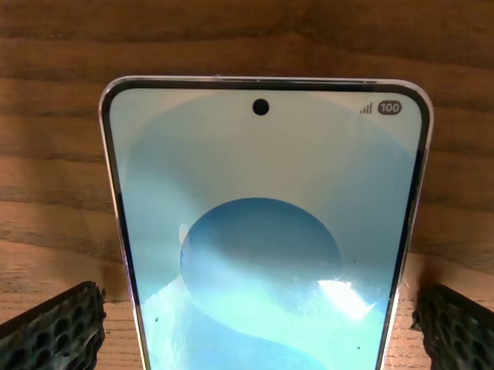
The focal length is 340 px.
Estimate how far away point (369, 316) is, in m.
0.089
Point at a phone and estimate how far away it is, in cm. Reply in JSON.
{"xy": [266, 165], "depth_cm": 7.4}
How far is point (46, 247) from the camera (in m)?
0.094
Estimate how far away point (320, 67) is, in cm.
7.3
